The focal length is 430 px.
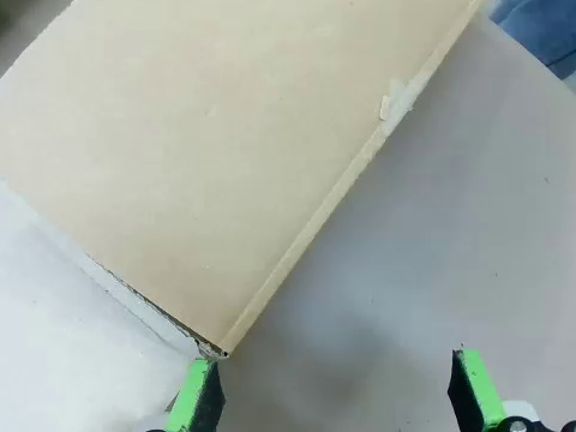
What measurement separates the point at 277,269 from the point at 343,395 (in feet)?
0.458

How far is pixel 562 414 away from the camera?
24.5 centimetres

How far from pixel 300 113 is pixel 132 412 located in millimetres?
119

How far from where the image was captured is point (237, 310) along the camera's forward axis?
0.137 m

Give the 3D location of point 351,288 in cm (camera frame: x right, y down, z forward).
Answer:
(3.8, 4.4, 25.6)

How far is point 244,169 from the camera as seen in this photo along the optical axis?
141mm

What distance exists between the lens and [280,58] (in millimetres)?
147

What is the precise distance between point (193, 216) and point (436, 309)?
0.182 m

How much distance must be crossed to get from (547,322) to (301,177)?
227 mm

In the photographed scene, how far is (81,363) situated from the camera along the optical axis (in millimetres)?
137

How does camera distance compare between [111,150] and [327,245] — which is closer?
[111,150]

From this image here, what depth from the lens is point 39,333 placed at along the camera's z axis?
139 millimetres

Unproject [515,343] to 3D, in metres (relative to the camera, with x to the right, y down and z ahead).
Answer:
(0.153, 0.085, 0.255)

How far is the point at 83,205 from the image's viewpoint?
12.6cm

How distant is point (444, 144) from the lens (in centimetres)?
27.9

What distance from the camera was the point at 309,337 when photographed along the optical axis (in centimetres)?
24.9

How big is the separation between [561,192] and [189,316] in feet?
0.926

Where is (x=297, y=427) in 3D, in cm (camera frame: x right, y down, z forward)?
(0.4, 12.6, 23.7)

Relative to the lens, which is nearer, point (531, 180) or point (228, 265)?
point (228, 265)

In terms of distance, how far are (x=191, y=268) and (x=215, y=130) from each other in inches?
1.78
